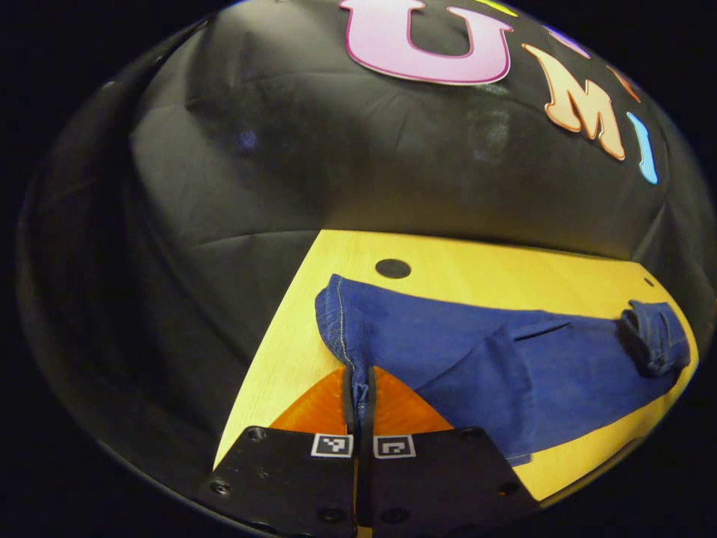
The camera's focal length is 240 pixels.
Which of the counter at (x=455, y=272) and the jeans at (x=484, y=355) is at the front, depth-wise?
the jeans
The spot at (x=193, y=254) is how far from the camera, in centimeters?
45.1 cm
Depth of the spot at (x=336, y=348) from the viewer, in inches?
7.1 in
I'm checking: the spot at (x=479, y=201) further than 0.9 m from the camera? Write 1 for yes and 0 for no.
0
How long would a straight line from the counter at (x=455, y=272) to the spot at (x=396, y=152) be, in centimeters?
23.7 cm
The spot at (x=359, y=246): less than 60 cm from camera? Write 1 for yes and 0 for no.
1
